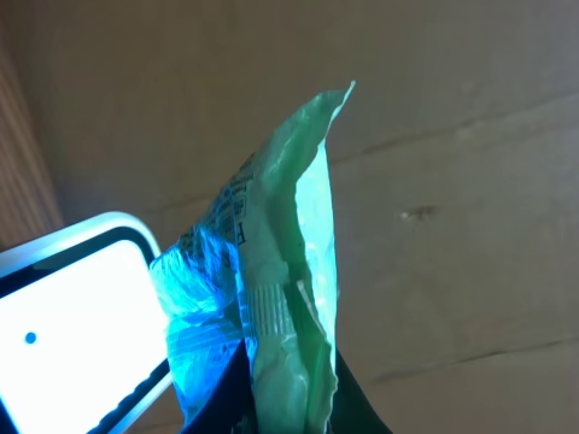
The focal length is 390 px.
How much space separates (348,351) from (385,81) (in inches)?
6.87

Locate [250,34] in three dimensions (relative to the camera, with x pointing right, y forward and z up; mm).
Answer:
(-25, 253, 119)

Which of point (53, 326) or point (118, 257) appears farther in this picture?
point (118, 257)

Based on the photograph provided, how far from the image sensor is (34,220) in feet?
0.776

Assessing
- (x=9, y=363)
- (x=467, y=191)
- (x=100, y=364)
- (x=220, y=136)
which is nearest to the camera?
(x=9, y=363)

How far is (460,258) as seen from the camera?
0.790 feet

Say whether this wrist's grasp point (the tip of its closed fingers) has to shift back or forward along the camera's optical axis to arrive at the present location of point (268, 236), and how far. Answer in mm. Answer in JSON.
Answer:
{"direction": "back", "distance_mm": 21}

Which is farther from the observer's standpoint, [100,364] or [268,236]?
[100,364]

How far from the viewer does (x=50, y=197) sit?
0.253m

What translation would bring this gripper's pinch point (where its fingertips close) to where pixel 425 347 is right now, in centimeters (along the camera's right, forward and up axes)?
(8.6, 15.4, -4.9)

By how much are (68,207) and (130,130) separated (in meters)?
0.067

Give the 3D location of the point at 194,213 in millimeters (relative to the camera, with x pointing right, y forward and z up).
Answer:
(-63, 263, 2)

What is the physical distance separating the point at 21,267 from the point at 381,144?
7.73 inches

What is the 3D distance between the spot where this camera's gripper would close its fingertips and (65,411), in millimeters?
100

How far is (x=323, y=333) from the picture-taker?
70 mm

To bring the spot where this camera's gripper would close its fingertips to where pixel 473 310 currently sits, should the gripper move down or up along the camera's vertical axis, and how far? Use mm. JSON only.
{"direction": "down", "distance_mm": 24}

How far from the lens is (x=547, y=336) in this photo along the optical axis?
237mm

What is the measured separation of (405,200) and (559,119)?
0.322ft

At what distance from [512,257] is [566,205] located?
0.043 m

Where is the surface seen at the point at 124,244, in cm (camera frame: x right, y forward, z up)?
(-7.4, 17.7, -1.2)

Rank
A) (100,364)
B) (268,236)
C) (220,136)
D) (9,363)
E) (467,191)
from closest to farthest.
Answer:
(268,236)
(9,363)
(100,364)
(467,191)
(220,136)

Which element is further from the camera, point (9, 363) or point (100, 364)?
point (100, 364)

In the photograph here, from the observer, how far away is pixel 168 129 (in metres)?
0.261

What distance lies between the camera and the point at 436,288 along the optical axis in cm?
24.5

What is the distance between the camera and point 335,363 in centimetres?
7.6

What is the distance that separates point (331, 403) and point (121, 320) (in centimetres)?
13.3

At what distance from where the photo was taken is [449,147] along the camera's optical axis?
23.7 cm
